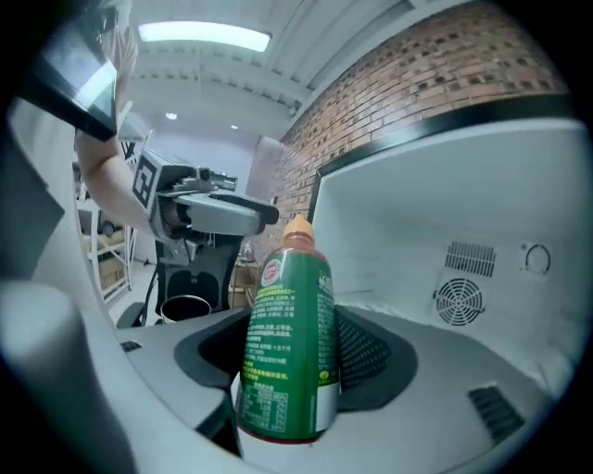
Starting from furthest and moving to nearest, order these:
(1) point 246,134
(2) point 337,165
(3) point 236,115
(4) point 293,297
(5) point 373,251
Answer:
1. (1) point 246,134
2. (3) point 236,115
3. (5) point 373,251
4. (2) point 337,165
5. (4) point 293,297

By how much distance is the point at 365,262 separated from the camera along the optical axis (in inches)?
10.36

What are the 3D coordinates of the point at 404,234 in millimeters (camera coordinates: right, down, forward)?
(233, 0, 252)

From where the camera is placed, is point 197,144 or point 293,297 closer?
point 293,297

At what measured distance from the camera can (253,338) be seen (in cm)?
7.5

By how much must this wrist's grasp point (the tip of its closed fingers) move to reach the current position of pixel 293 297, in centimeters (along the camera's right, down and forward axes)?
(0.6, -1.3, -2.3)

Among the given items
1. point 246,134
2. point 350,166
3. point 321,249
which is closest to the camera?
point 350,166

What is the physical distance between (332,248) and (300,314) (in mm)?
167

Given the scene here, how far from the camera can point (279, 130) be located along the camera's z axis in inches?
72.29

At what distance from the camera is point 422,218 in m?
0.201

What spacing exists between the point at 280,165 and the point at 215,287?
160.1cm

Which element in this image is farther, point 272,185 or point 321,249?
point 272,185

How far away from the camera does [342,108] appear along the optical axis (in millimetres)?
705

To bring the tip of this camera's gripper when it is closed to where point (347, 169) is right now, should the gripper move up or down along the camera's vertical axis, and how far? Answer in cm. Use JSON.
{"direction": "up", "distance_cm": 13.7}

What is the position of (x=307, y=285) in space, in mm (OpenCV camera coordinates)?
(8, 34, 90)

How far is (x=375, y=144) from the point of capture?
12.3 cm

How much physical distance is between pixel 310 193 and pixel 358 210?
2.386 feet

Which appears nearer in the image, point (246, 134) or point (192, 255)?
point (192, 255)

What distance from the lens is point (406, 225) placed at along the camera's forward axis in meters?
0.245

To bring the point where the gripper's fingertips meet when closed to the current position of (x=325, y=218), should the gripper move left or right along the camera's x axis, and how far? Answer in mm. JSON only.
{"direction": "right", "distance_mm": 57}

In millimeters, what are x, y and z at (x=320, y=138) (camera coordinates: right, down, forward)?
(190, -725, 916)

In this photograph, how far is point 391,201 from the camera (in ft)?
0.629

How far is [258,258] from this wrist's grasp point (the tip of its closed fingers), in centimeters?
198.8

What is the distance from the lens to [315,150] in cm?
95.3

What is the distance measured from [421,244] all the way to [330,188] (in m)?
0.215

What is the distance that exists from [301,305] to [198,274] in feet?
2.956

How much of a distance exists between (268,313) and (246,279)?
1.684m
